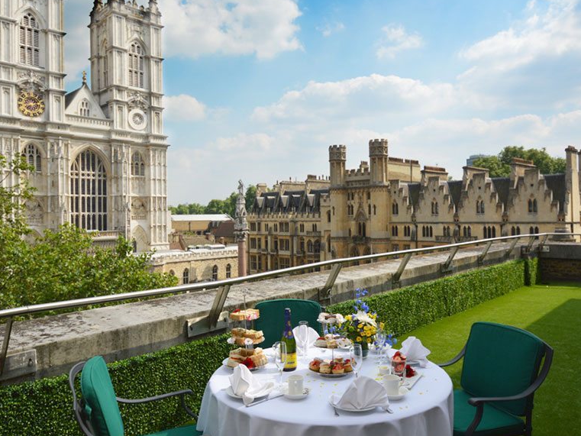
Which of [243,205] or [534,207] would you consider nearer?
[243,205]

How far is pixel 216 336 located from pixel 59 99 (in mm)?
50625

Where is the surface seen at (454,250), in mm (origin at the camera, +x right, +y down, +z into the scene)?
(4089, 799, 11284)

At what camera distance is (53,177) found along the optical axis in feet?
155

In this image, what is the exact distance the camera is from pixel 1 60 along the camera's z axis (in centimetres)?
4442

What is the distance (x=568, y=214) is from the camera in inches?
1369

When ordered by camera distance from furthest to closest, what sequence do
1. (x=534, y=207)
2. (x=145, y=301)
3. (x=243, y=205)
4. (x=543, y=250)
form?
(x=534, y=207) → (x=243, y=205) → (x=543, y=250) → (x=145, y=301)

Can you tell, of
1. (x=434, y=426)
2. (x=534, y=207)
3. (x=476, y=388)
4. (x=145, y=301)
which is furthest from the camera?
(x=534, y=207)

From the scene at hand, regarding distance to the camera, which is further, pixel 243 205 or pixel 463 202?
pixel 463 202

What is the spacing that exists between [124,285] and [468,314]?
40.9 ft

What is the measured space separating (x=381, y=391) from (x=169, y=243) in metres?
63.2

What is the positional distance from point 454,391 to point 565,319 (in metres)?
6.54

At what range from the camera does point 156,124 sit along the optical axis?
56235 millimetres

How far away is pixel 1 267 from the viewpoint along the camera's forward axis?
14871 mm

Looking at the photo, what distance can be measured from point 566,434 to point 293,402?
3.71 meters

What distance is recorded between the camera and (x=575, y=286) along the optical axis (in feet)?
47.8

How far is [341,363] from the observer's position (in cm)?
406

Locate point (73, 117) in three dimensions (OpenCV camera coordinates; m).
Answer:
(-24.11, -11.12, 49.80)

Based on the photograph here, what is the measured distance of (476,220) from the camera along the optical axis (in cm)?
4088

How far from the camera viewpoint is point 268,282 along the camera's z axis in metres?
7.95

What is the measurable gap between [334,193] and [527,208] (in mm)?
20493

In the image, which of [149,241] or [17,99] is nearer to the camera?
[17,99]

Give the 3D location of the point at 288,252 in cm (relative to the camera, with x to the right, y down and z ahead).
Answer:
(-29, 446, 5865)
